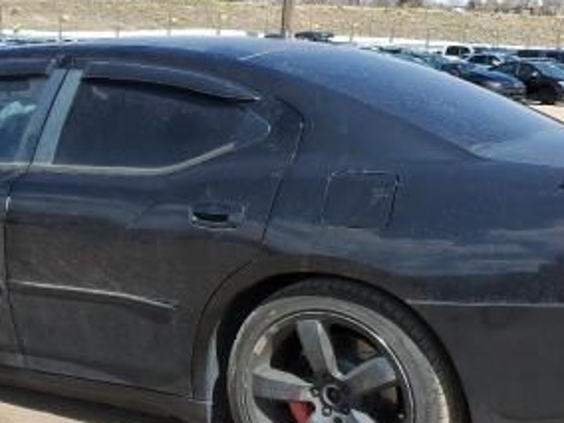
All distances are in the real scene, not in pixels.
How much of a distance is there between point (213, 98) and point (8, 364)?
4.46 feet

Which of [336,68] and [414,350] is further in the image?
[336,68]

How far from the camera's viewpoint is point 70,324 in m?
3.85

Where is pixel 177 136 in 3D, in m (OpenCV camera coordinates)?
(-0.38, -0.27, 3.75)

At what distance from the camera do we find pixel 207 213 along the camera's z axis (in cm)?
354

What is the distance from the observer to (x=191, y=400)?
146 inches

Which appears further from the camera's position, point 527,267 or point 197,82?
point 197,82

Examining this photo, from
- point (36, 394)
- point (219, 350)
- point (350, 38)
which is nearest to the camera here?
point (219, 350)

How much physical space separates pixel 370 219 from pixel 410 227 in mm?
134

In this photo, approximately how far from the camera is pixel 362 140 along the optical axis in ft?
11.3

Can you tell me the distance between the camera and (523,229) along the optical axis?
3.14 meters

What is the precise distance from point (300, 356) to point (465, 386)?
61 cm

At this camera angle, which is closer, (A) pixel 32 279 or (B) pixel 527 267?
(B) pixel 527 267

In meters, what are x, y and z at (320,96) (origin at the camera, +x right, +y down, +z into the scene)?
(0.13, -0.39, 3.60)

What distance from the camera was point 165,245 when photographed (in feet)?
11.8

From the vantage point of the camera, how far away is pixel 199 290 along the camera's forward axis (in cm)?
357

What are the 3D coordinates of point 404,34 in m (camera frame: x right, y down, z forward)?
(9.26, -13.47, 81.41)

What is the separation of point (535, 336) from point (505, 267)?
0.22 metres

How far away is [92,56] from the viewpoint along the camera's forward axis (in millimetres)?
4044

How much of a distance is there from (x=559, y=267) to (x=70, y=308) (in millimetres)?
1773

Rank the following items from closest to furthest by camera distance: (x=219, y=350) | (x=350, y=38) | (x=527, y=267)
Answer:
(x=527, y=267), (x=219, y=350), (x=350, y=38)

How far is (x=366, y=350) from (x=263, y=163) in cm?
71

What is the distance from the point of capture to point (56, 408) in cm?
432
